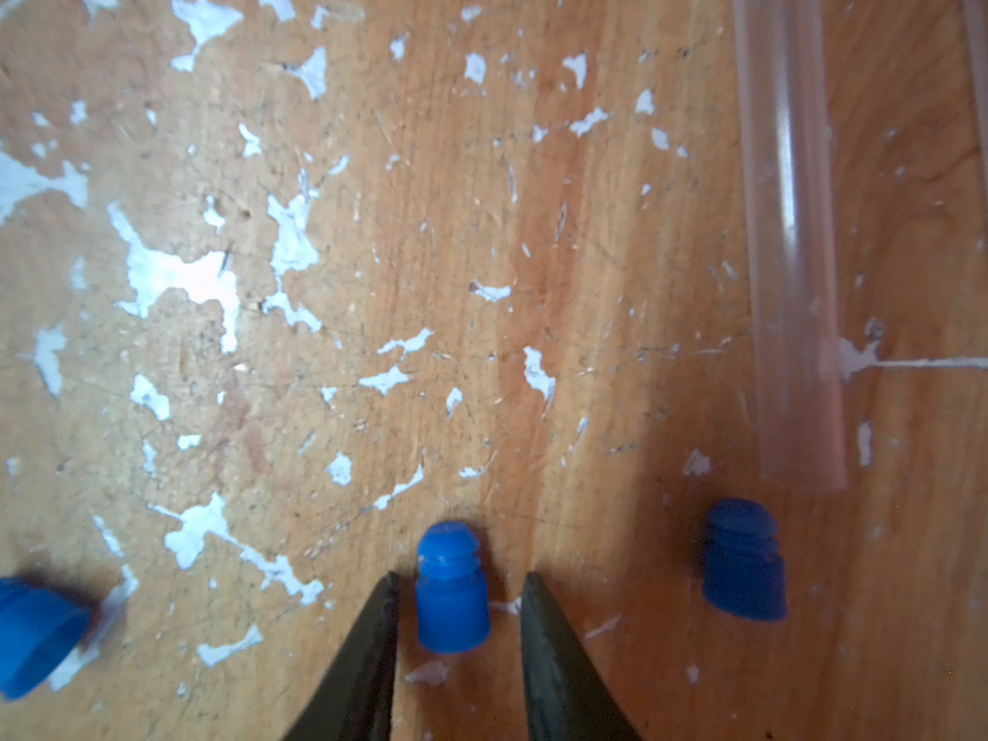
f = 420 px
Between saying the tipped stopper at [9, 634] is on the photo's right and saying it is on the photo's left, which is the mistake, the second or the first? The first.
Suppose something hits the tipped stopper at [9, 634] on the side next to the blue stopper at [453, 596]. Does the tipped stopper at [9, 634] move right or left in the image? Left.
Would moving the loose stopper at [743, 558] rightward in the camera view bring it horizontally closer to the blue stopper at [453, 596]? No.
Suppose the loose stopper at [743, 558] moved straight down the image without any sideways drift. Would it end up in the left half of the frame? No.
